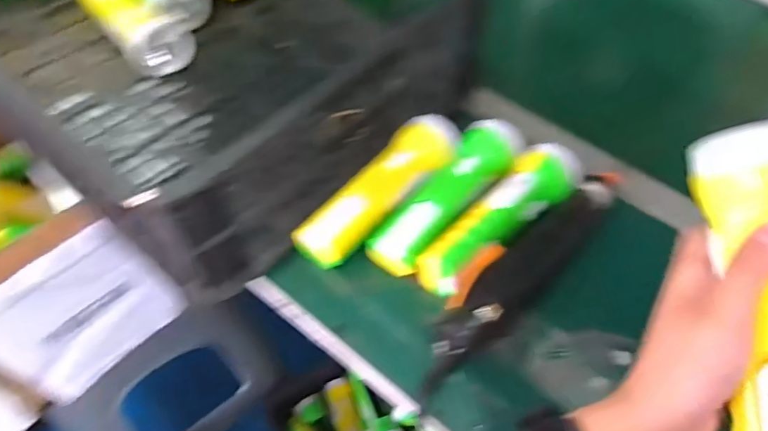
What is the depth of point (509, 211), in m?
0.453
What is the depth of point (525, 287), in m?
0.447
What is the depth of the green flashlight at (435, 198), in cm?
48.9
